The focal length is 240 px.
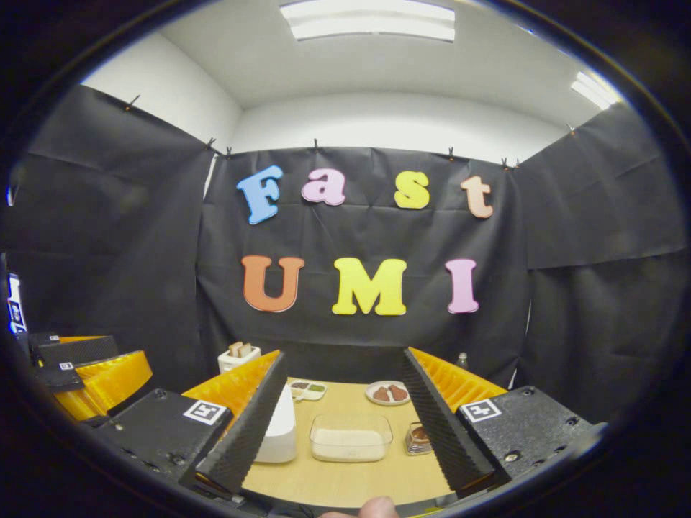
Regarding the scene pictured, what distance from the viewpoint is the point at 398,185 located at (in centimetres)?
120.4

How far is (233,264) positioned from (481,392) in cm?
118.0

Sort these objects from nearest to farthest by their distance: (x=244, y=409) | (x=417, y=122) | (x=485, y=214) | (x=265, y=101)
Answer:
(x=244, y=409) → (x=485, y=214) → (x=417, y=122) → (x=265, y=101)

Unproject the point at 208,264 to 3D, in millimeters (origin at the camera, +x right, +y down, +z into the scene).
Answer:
(-695, 28, 1024)

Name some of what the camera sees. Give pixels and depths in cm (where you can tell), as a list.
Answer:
- white toaster [238, 356]: 75.5 cm
- small glass holder [417, 438]
- divided dish [309, 389]: 78.2 cm

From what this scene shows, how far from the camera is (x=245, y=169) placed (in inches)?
45.46

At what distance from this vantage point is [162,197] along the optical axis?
0.86 m

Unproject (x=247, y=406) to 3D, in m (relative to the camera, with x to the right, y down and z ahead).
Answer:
(-0.044, 0.076, 0.077)

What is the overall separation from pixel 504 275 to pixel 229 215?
1.52m

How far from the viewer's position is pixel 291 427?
1.137 ft

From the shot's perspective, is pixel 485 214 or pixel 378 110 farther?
pixel 378 110

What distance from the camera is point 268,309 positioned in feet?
3.38

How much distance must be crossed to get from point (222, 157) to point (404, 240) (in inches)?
48.13

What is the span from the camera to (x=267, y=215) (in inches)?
44.16

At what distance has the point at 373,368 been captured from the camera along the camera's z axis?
0.97 meters

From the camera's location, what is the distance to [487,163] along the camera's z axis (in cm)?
124.6

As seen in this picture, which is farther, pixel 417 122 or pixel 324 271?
pixel 417 122

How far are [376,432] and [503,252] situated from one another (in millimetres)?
1155
